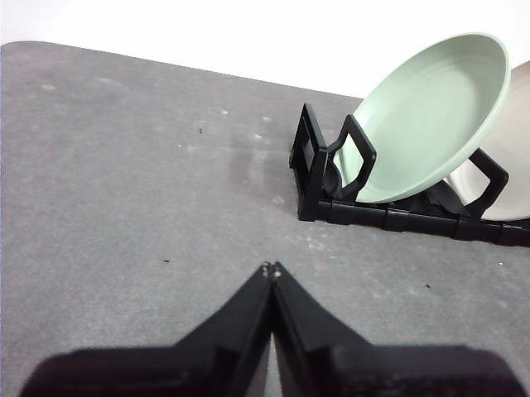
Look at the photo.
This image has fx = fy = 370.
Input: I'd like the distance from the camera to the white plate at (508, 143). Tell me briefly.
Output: Around 0.431 m.
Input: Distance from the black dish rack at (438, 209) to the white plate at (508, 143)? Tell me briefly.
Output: Around 0.117 m.
